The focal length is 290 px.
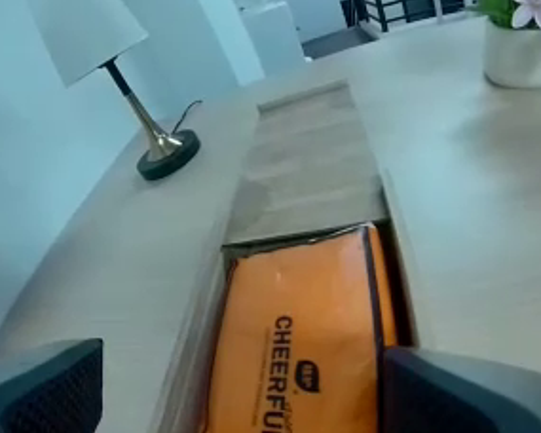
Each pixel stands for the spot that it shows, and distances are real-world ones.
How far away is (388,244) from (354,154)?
0.086 m

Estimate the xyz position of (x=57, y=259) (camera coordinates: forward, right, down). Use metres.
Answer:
(0.431, -0.377, 0.079)

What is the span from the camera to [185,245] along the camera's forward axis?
330 mm

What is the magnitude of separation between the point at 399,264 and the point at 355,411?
6.8cm

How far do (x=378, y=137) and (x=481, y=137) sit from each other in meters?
0.117

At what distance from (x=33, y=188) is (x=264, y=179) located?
520 millimetres

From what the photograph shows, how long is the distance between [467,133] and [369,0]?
4.040 m

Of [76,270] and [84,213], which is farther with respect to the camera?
[84,213]

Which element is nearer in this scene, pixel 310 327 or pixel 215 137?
pixel 310 327

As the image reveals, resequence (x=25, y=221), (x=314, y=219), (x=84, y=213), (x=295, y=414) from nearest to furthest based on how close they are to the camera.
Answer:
(x=295, y=414), (x=314, y=219), (x=25, y=221), (x=84, y=213)

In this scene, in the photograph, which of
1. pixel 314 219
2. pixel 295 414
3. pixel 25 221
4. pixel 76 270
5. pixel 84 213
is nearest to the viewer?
pixel 295 414

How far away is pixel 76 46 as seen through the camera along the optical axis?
1.045 feet

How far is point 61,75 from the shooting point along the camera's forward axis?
34.5 centimetres

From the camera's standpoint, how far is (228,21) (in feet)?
3.471

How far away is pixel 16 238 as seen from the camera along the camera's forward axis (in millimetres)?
414

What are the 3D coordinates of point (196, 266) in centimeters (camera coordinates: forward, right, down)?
(29.8, -7.9, 5.5)

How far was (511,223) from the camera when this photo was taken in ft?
0.648

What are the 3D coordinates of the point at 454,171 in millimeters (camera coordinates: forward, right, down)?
(256, 180, -42)

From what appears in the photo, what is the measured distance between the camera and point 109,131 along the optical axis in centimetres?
68.2

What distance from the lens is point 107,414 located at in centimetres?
20.4

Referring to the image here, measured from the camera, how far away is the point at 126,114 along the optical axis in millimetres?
753

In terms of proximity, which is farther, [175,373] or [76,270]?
[76,270]

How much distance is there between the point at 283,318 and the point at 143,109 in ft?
1.503
